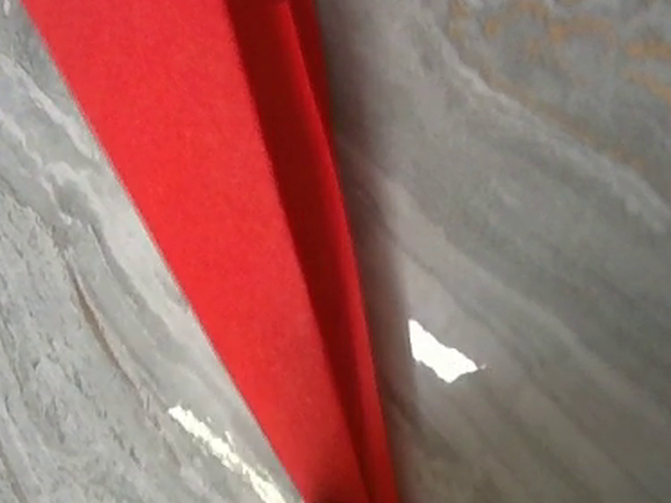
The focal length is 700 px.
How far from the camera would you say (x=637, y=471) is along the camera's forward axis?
7.0 cm

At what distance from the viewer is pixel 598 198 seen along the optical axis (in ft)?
0.225

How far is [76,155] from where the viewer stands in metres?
0.119

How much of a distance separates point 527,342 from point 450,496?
0.022m

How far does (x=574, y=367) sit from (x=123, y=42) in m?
0.067

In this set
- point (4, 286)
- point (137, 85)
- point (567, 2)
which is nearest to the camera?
point (567, 2)

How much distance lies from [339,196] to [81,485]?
0.090 meters

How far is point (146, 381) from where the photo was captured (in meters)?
0.116

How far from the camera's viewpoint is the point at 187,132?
8.8cm

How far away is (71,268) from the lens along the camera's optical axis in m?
0.125

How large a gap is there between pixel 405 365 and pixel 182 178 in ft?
0.121

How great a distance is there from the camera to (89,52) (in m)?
0.096

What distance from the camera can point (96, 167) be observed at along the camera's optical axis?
11.6 centimetres

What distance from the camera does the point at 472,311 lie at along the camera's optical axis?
0.078m

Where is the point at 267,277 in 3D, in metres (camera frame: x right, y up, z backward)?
(-0.008, -0.003, -0.086)

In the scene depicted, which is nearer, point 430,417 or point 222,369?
point 430,417

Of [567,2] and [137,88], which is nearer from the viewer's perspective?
[567,2]

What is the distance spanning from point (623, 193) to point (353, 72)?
0.109 ft

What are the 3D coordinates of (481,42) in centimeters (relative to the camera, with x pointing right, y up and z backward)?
(1.5, 2.1, -7.3)

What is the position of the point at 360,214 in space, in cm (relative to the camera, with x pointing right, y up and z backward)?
(0.3, 0.4, -8.6)

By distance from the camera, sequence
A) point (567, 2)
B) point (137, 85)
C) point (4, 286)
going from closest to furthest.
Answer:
point (567, 2)
point (137, 85)
point (4, 286)
